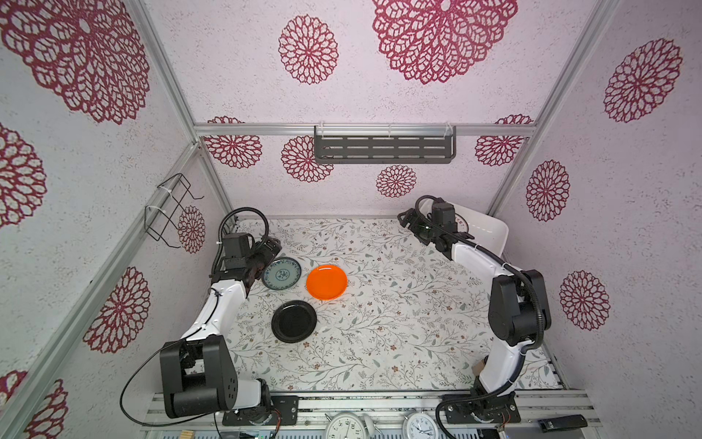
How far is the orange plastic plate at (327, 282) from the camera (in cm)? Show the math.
Edge pixels: (327, 264), (327, 300)
Actual size ≈ 14.1 cm
Size in the image = 300 - 264 = 36 px
Focal length ≈ 270 px
Depth = focal length * actual size / size in the image = 270 * 14.1 / 36 = 105.8 cm
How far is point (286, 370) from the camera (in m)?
0.827
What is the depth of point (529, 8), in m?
0.719
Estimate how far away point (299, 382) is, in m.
0.807
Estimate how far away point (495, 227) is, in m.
1.171
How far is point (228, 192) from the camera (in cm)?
117.7
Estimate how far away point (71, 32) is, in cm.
55.0
